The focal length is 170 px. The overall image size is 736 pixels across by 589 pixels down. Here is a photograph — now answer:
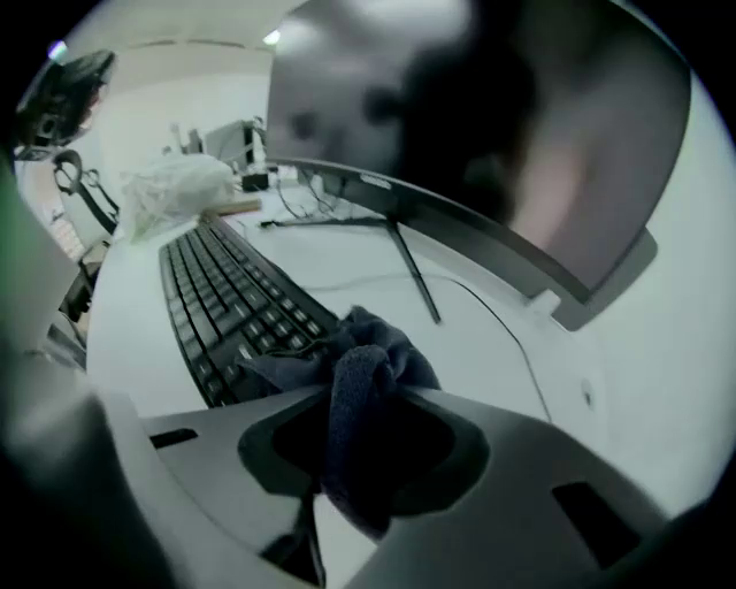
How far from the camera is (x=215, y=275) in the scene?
168mm

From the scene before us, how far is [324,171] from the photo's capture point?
0.24m

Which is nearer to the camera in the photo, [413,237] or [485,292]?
[485,292]

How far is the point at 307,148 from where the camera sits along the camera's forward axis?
22.7 centimetres

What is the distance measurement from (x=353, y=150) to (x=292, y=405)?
274mm

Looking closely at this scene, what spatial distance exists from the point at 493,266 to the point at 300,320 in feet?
1.06

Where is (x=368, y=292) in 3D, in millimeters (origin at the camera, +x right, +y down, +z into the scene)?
(1, -3, 216)

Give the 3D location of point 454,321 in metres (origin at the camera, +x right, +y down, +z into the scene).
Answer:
(0.110, 0.033, 0.205)

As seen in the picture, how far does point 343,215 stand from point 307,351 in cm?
30.6

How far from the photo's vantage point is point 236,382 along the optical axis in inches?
4.28

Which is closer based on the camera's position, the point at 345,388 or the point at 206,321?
the point at 345,388

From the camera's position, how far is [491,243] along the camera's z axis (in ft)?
0.83

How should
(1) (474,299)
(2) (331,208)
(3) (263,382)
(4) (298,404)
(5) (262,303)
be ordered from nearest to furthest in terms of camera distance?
(4) (298,404)
(3) (263,382)
(5) (262,303)
(1) (474,299)
(2) (331,208)

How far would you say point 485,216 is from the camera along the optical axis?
0.15 metres

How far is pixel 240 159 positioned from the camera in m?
0.52

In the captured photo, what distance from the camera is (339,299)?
203 millimetres

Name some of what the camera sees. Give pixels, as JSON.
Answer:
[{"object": "cloth", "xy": [365, 374]}]

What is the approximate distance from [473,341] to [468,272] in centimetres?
13.7
